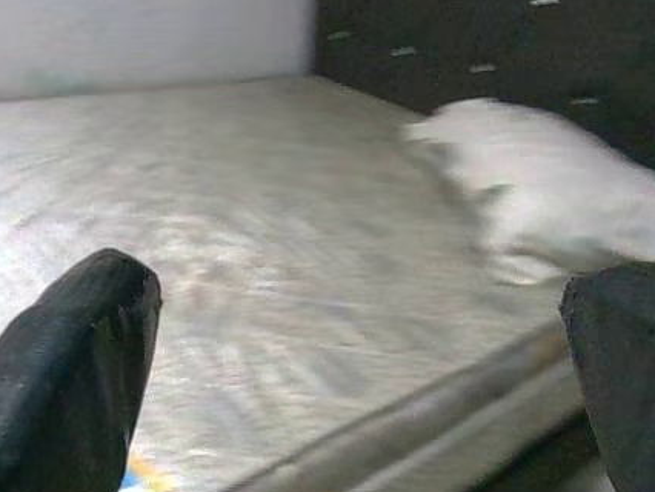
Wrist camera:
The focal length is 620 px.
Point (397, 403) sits 0.676 meters from the camera.
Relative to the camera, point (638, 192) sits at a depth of 0.964 meters.
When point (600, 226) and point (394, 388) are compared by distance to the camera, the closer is point (394, 388).
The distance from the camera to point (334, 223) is 1.057 meters.
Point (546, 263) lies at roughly 0.963 meters from the camera.
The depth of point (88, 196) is 1.075 meters.
